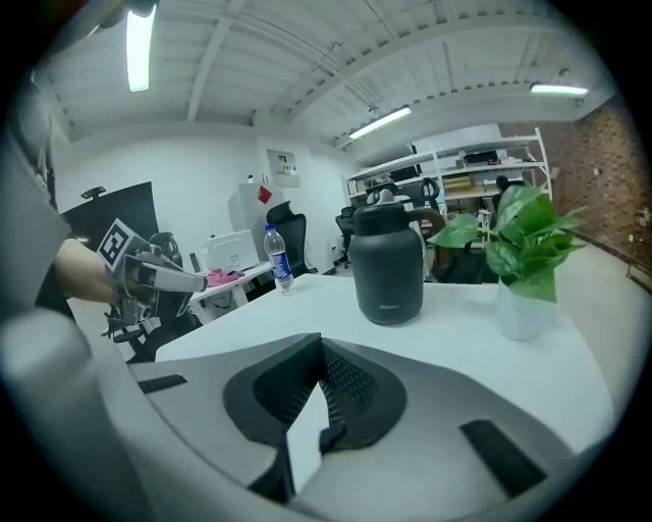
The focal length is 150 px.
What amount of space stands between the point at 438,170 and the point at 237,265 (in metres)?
3.24

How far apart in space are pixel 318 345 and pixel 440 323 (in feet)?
0.84

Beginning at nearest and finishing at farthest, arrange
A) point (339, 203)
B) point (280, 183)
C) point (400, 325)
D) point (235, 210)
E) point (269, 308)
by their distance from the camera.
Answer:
point (400, 325)
point (269, 308)
point (235, 210)
point (280, 183)
point (339, 203)

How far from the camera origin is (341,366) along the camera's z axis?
7.7 cm

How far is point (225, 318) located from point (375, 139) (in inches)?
171.69

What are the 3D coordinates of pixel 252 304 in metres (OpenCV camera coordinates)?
(-0.239, 0.162, 0.470)

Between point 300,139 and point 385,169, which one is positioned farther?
point 385,169

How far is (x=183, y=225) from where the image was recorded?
4.195 ft

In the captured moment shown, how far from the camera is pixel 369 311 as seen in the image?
0.906 ft

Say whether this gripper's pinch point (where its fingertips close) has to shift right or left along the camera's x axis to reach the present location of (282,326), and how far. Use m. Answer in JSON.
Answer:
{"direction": "left", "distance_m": 0.089}

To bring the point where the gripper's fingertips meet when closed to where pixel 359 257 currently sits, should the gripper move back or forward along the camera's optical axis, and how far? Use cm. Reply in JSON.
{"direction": "forward", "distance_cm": 15.9}

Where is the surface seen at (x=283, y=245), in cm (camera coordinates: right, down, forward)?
(-13.0, -3.2, 48.0)

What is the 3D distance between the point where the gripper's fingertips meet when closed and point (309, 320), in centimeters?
25.2

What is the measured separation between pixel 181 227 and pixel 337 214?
101.95 inches

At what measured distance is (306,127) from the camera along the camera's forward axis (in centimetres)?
246.7

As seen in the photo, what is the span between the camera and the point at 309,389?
0.08 m

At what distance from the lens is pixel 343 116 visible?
7.671 feet

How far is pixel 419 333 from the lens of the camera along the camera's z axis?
0.22 metres

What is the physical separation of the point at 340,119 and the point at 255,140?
174.7cm

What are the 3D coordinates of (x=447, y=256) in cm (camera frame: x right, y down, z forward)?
(23.1, 0.2, 24.4)

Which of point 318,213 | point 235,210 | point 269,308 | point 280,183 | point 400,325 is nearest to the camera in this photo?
point 400,325

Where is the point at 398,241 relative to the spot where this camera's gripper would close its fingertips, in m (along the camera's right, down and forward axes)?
(0.123, -0.075, 0.121)

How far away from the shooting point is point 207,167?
1.40 meters

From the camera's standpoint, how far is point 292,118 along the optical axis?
2057mm

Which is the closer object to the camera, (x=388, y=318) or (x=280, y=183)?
(x=388, y=318)

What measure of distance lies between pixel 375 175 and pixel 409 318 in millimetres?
4107

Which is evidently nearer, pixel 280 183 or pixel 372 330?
pixel 372 330
